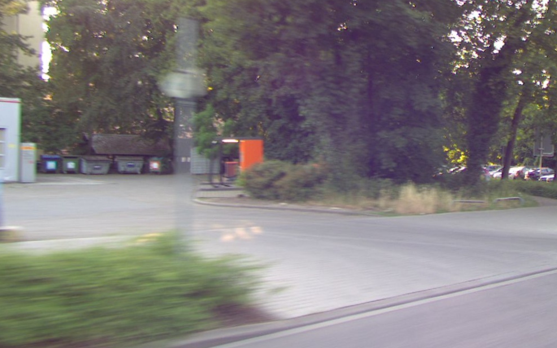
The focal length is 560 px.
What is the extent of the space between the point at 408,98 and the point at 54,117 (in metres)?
34.9

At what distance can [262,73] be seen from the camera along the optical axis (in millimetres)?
29759

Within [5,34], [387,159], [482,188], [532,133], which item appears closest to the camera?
[387,159]

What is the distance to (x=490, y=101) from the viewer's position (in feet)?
71.9

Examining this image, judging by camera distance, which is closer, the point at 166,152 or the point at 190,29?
the point at 190,29

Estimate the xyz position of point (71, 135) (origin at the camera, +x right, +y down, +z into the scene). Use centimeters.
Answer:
(-1610, -289, 4632)

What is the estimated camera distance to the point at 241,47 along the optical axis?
1960 cm

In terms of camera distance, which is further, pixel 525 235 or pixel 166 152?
pixel 166 152

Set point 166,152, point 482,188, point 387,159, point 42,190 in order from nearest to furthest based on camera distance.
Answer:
point 387,159, point 482,188, point 42,190, point 166,152

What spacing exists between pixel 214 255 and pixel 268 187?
35.2 ft

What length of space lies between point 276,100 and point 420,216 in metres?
15.6

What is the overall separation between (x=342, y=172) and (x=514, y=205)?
5842 mm

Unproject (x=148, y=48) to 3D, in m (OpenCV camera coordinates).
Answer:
(-10.77, -10.20, 48.59)

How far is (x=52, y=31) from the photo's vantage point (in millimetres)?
42309

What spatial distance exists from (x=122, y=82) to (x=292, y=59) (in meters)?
28.8

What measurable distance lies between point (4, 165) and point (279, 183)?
18147 millimetres

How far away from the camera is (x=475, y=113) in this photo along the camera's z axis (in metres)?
22.4

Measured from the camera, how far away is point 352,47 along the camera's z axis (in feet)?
57.4

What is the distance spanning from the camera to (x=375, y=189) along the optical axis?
18193mm

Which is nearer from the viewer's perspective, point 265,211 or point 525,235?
point 525,235

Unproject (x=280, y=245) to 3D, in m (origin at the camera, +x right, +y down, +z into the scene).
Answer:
(0.06, 1.14, 9.35)

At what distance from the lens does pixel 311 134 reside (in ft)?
84.9

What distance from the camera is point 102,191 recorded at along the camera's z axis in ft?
79.3
